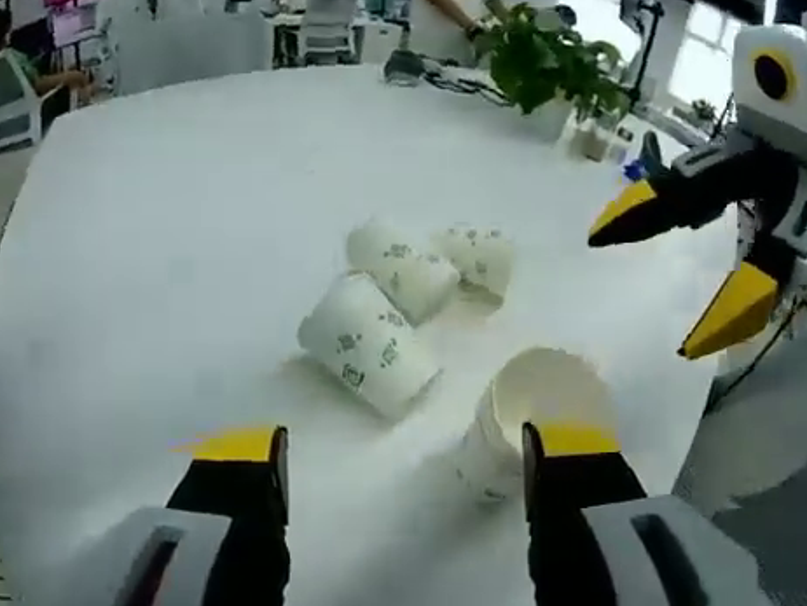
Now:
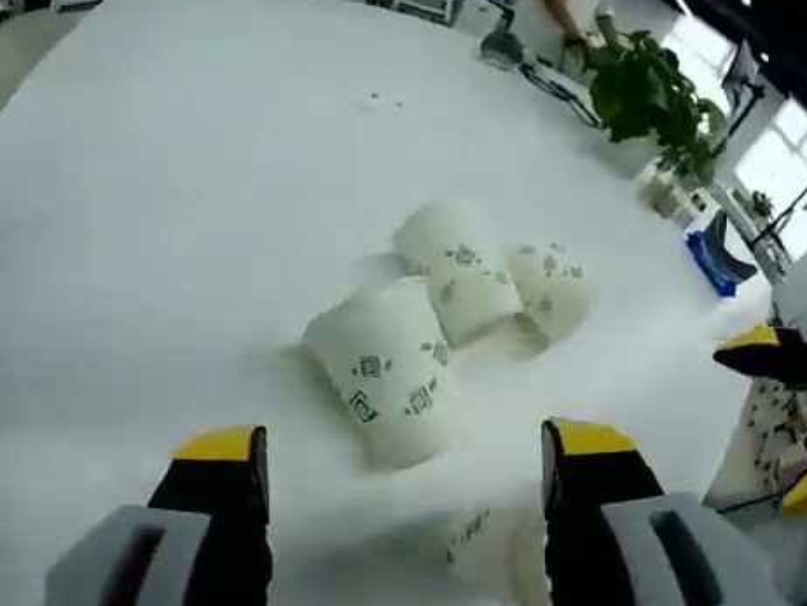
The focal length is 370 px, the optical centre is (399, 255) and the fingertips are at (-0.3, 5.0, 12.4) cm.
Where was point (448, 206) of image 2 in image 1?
[377, 222]
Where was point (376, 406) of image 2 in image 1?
[361, 369]
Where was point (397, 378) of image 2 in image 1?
[368, 344]
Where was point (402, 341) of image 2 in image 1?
[362, 316]
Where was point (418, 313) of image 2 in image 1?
[367, 294]
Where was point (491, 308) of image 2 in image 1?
[432, 283]
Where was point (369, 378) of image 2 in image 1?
[349, 351]
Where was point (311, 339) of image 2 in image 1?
[307, 346]
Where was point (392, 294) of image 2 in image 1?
[344, 288]
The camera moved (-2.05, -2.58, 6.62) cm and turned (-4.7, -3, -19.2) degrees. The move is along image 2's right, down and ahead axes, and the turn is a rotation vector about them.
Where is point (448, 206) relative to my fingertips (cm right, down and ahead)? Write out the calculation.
In image 1: (377, 222)
Lens distortion: small
With the camera's turn undone = (377, 222) rotated by (4.7, 3, 19.2) degrees = (413, 189)
Parallax in x = 413 - 448 = -35 px
Pixels from centre = 413 - 399 = 14 px
Depth = (focal length * move right - pixels from centre * move ahead) / parallax = (370 * (-2.05) - 14 * 6.62) / (-35) = (-758.5 - 92.68) / (-35) = -851.18 / (-35) = 24.3 cm
Right of the camera = (x - centre x) * depth / focal length = (448 - 399) * 24.3 / 370 = 3.2 cm
Down from the camera = (y - centre y) * depth / focal length = (206 - 255) * 24.3 / 370 = -3.2 cm
From the fingertips = (right, down, depth) - fingertips = (3.2, -3.2, 24.3) - (-0.3, 5.0, 12.4) = (3.5, -8.2, 11.9) cm
Would the fingertips close on that exact spot? no
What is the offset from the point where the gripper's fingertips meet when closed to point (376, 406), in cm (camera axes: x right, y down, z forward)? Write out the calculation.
In image 1: (361, 369)
Lens distortion: small
With the camera's turn undone = (361, 369) rotated by (4.7, 3, 19.2) degrees = (351, 321)
Parallax in y = 321 - 406 = -85 px
Pixels from centre = 321 - 255 = 66 px
Depth = (focal length * move down - pixels from centre * move ahead) / parallax = (370 * (-2.58) - 66 * 6.62) / (-85) = (-954.6 - 436.92) / (-85) = -1391.52 / (-85) = 16.4 cm
Right of the camera ~ -1.1 cm
Down from the camera ~ 7.1 cm
From the fingertips = (right, down, depth) - fingertips = (-1.1, 7.1, 16.4) - (-0.3, 5.0, 12.4) = (-0.8, 2.1, 4.0) cm
Would the fingertips close on that exact spot? no
